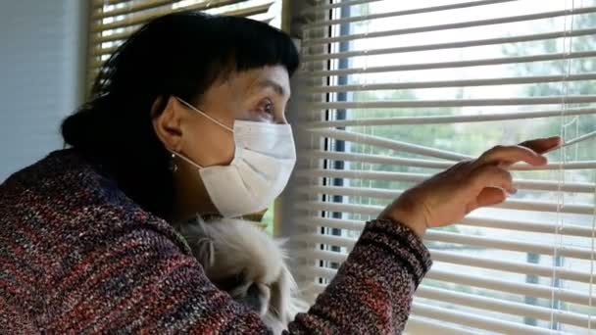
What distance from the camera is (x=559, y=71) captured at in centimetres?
101

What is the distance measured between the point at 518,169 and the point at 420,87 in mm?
217

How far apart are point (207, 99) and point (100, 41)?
1.00 m

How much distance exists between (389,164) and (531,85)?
0.27 m

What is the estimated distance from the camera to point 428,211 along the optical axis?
79 cm

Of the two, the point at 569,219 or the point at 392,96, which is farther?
the point at 392,96

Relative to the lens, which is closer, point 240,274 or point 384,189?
point 240,274

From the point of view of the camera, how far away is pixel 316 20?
4.33ft

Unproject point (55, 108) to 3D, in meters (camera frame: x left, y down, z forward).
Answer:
(0.68, -0.17, 1.90)

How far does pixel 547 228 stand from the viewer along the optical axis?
3.27 ft

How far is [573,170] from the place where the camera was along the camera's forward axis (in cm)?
98

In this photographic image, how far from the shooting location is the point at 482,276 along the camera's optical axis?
1077 mm

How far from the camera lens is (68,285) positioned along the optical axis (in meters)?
0.72

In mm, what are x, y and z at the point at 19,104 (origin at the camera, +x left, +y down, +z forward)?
(741, -168, 1797)

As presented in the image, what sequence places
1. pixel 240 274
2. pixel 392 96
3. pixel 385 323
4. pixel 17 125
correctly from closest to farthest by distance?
pixel 385 323 < pixel 240 274 < pixel 392 96 < pixel 17 125

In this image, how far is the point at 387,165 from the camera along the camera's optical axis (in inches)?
47.5

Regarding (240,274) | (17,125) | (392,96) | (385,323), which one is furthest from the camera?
(17,125)

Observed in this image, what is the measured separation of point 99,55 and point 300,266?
0.93 meters

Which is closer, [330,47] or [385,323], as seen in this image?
[385,323]

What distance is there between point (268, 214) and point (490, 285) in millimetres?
548

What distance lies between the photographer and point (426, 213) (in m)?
0.79

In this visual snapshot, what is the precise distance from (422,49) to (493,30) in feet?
0.39

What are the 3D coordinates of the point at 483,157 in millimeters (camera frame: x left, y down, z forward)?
(-223, -12, 811)
